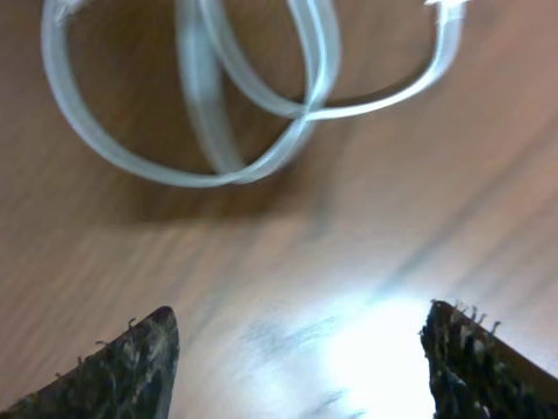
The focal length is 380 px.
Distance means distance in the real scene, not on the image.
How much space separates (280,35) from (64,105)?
0.295 ft

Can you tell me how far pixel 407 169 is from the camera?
0.157m

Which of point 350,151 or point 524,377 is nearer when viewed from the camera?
point 524,377

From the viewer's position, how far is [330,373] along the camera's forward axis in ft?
0.538

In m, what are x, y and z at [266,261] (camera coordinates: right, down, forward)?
(-0.005, 0.022, 0.159)

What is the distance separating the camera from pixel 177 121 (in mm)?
153

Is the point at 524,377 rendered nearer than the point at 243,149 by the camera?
Yes

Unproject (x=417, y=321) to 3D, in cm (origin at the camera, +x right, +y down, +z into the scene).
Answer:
(6.1, 4.9, 16.3)

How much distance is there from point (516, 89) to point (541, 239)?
0.066 meters

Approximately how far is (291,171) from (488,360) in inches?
4.12

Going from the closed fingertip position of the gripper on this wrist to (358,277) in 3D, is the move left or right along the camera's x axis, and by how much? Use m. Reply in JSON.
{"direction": "right", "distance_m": 0.031}

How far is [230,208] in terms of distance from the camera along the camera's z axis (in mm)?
156

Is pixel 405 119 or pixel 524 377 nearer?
pixel 524 377

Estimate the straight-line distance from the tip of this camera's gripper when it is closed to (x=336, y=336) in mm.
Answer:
74

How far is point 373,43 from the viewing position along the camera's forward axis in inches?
5.99

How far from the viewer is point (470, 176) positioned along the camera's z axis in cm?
15.8

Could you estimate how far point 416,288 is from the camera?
0.162 meters

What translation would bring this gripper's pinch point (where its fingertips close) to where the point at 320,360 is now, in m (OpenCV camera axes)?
(0.014, 0.031, 0.068)

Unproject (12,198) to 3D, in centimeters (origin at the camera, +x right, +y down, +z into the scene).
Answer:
(-10.6, -0.4, 15.4)

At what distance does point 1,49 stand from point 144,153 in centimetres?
6.6

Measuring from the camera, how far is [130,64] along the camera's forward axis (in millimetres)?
150

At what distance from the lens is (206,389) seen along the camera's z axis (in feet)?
0.534

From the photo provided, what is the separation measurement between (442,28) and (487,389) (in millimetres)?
141

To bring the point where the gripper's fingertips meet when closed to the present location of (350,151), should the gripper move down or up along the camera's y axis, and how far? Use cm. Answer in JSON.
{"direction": "up", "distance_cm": 5.8}

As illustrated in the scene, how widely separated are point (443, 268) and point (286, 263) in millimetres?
68
